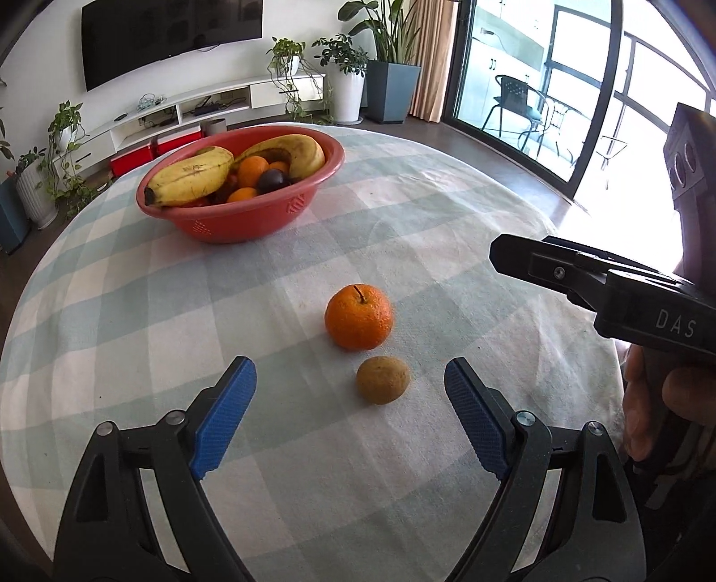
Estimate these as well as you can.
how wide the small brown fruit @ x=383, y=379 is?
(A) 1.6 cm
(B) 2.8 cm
(B)

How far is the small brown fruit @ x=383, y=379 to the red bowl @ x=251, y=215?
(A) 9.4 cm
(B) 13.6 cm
(B)

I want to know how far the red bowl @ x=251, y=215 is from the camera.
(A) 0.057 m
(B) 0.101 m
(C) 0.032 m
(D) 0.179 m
(D)

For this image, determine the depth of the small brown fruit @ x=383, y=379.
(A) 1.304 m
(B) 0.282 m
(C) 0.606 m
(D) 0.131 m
(D)

